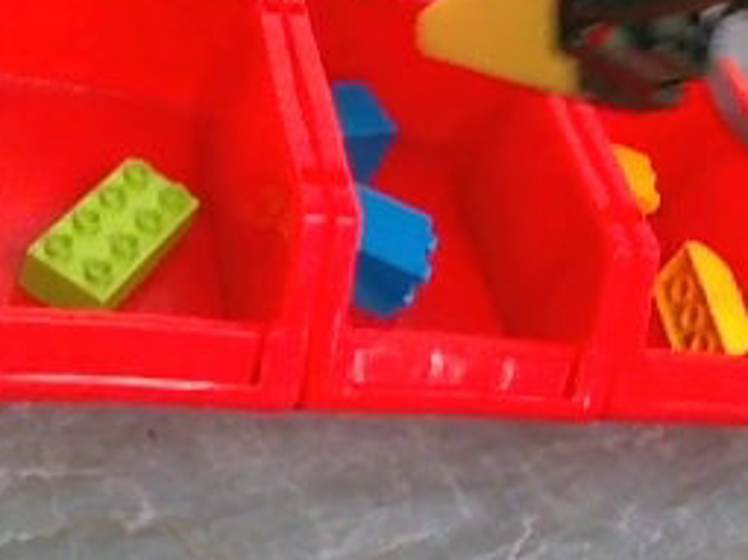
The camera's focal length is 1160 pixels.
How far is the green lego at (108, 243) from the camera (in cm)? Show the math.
True size ≈ 3.4 cm
Edges: (73, 208), (142, 277)
Size in the image = √((142 − 73)² + (277 − 208)²) = 98 px
Distance from the camera = focal length × true size ÷ size in the image = 1160 × 3.4 ÷ 98 = 40.2 cm
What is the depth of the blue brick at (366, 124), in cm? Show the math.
True size ≈ 3.9 cm
Edges: (357, 84), (378, 172)
Size in the image = √((378 − 357)² + (172 − 84)²) = 90 px
Distance from the camera = focal length × true size ÷ size in the image = 1160 × 3.9 ÷ 90 = 50.3 cm
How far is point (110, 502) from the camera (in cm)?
35.9
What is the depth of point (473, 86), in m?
0.511
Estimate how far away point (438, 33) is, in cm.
37.7
